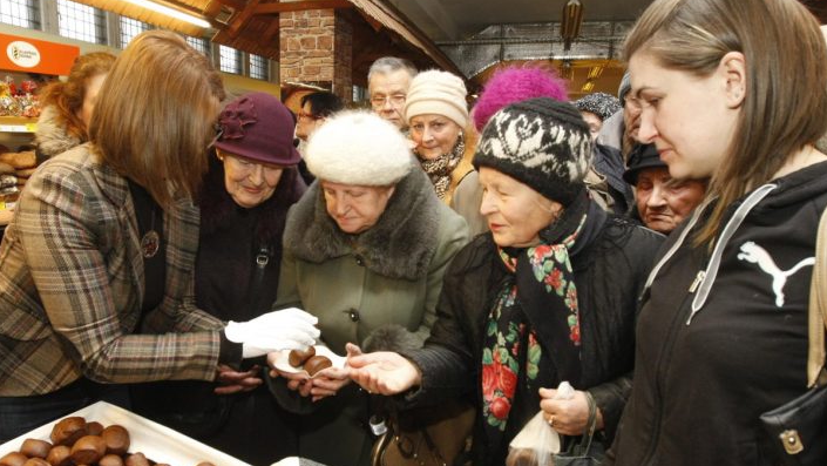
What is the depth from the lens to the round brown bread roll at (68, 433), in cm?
134.4
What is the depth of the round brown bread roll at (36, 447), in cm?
129.1
